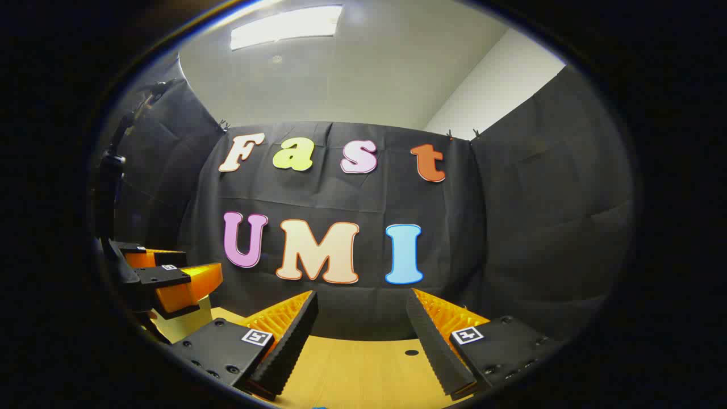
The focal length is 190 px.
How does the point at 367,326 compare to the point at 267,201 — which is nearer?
the point at 367,326

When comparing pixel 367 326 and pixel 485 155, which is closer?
pixel 367 326

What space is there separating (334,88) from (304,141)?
1.301 m

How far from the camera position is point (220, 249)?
76.2cm

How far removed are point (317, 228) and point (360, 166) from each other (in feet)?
1.374

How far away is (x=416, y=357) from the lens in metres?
0.542

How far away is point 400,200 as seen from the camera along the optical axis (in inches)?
34.09

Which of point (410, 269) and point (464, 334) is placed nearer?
point (464, 334)

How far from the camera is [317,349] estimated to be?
1.980 feet

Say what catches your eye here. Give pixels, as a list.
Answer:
- pale bin (182, 325)

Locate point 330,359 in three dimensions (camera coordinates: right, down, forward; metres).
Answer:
(-0.113, 0.605, 0.527)

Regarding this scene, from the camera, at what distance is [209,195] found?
2.711 ft

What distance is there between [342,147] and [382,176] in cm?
30.5

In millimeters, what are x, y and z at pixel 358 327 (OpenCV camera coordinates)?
(-5, 520, 699)

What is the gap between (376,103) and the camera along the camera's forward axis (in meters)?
1.765

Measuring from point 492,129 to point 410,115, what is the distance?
1.355m

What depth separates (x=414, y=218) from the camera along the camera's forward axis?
84.0cm

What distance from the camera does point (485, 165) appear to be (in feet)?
3.000
